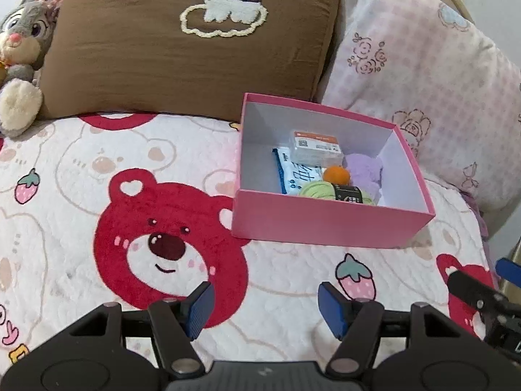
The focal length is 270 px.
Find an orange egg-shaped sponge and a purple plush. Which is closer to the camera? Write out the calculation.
Orange egg-shaped sponge: at (334, 174), depth: about 40.4 cm
Purple plush: at (364, 169), depth: about 45.1 cm
Comparison: 40.4 < 45.1
Closer: orange egg-shaped sponge
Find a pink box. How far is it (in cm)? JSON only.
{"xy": [263, 214], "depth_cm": 32.5}
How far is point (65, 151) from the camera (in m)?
0.394
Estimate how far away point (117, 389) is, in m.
0.047
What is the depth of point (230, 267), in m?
0.351
